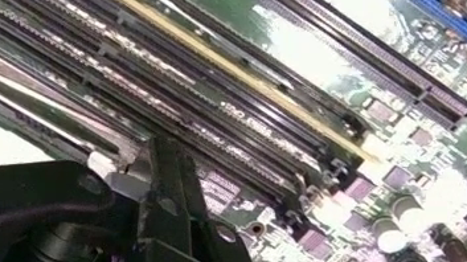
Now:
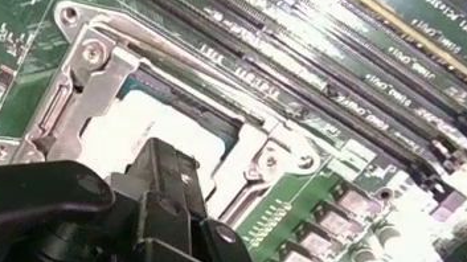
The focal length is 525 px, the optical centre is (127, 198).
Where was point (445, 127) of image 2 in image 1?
[310, 159]
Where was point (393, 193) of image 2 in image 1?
[265, 228]
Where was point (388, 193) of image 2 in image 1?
[260, 228]
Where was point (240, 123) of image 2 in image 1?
[90, 151]
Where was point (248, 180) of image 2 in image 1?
hidden
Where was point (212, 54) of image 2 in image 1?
[56, 79]
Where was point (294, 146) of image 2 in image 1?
hidden
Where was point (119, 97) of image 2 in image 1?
out of view
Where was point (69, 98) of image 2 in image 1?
out of view
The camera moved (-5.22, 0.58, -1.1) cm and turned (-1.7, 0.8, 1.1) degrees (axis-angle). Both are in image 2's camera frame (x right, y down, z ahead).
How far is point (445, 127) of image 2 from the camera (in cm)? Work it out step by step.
Match in image 1: (310, 159)
Lens distortion: small
With the camera's turn undone = (310, 159) rotated by (1.7, -0.8, -1.1) degrees = (301, 140)
Disparity in x = 301 − 445 = -144 px
Pixels from centre = 301 − 127 = 174 px
Depth = (focal length × move right − pixels from centre × move ahead) ÷ disparity = (525 × (-5.22) − 174 × (-1.1)) ÷ (-144) = (-2740.5 − (-191.4)) ÷ (-144) = -2549.1 ÷ (-144) = 17.7 cm
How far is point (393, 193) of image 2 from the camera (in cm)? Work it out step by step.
Match in image 1: (265, 228)
Lens distortion: small
With the camera's turn undone = (265, 228) rotated by (1.7, -0.8, -1.1) degrees = (257, 210)
Disparity in x = 257 − 393 = -136 px
Pixels from centre = 257 − 127 = 130 px
Depth = (focal length × move right − pixels from centre × move ahead) ÷ disparity = (525 × (-5.22) − 130 × (-1.1)) ÷ (-136) = (-2740.5 − (-143)) ÷ (-136) = -2597.5 ÷ (-136) = 19.1 cm
